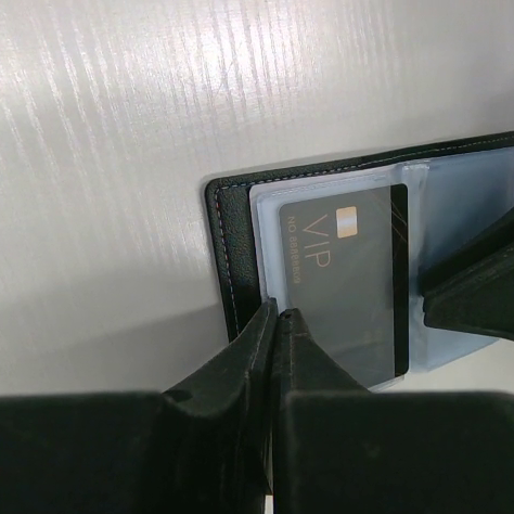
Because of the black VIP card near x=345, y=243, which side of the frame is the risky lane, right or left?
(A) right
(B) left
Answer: (A)
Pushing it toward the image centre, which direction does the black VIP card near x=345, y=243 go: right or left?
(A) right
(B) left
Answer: (B)
